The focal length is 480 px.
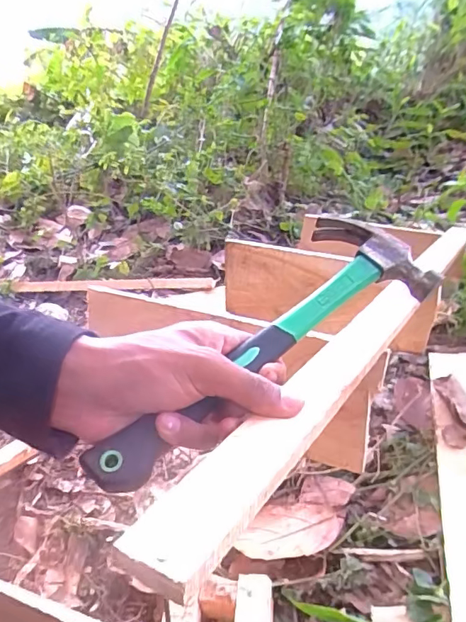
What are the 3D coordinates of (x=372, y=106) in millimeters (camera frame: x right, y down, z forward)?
(742, -1090, 2580)

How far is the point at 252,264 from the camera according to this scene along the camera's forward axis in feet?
2.429

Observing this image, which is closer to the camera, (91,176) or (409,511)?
(409,511)

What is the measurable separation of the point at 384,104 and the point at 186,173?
1.748 meters

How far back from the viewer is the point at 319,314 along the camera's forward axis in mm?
325

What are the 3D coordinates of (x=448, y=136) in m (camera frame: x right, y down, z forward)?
(0.940, -0.761, 2.108)

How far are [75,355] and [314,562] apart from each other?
0.348 metres

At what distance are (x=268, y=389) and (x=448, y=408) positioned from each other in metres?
0.438

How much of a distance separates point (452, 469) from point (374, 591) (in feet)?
0.536

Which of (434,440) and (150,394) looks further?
(434,440)

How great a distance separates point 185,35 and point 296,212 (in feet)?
6.035

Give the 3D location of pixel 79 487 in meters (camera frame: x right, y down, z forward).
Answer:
(-0.194, 0.224, 0.613)

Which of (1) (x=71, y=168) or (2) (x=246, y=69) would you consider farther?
(2) (x=246, y=69)

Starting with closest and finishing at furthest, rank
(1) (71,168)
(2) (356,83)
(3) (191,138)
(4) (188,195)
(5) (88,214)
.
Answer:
1. (4) (188,195)
2. (5) (88,214)
3. (1) (71,168)
4. (3) (191,138)
5. (2) (356,83)

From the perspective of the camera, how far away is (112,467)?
0.253 meters

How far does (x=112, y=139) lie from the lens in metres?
1.355

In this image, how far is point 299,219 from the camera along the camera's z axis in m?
1.166

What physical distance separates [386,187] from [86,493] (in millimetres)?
1502

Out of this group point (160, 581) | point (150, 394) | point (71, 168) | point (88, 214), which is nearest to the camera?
point (160, 581)

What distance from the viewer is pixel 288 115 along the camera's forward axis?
4.543 feet

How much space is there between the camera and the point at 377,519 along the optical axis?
1.667 feet

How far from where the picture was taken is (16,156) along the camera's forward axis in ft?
5.594

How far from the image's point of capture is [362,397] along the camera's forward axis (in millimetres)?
409
